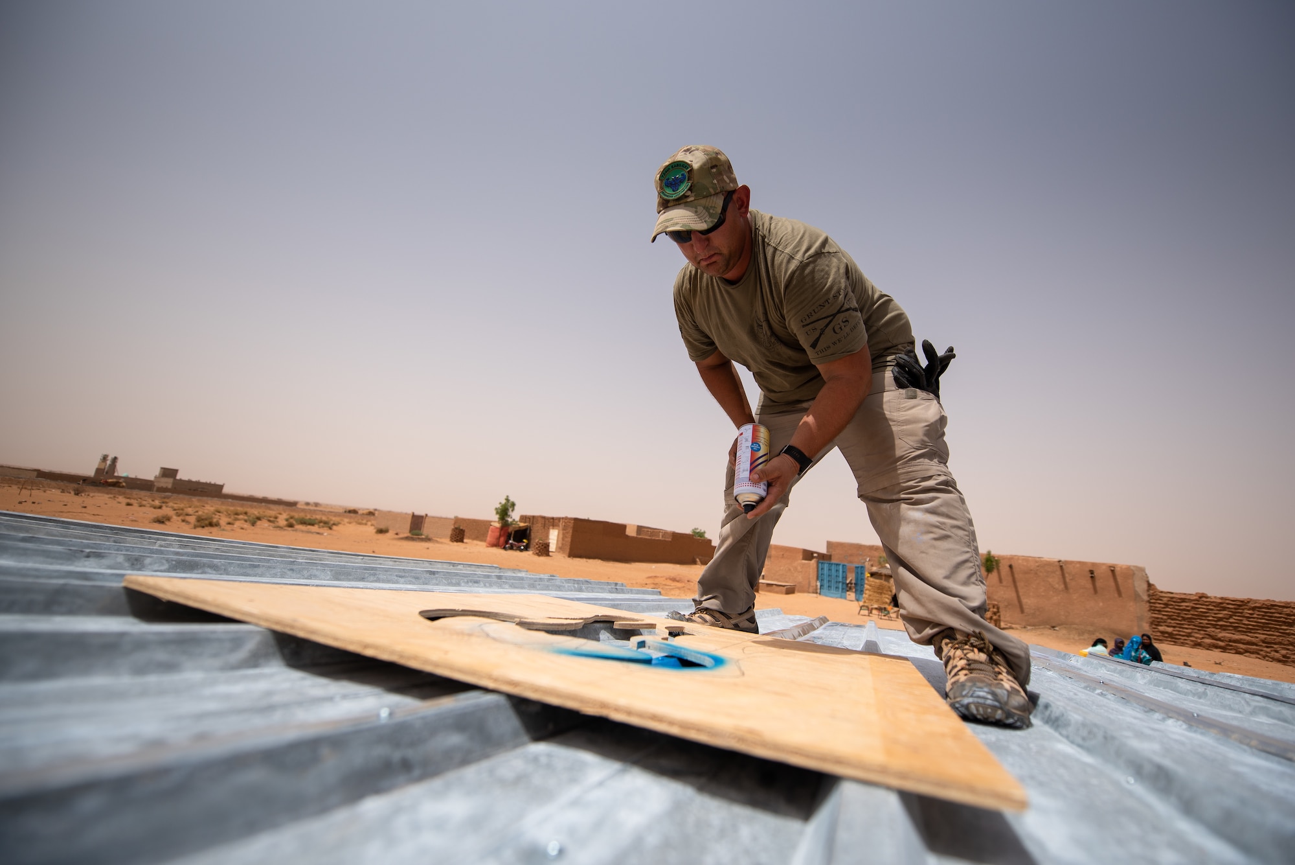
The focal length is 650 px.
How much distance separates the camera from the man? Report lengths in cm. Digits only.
131
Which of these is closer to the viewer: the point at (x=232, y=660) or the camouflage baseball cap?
point at (x=232, y=660)
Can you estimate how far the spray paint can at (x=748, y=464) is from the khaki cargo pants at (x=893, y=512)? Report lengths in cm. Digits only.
30
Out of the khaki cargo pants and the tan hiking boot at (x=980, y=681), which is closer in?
tan hiking boot
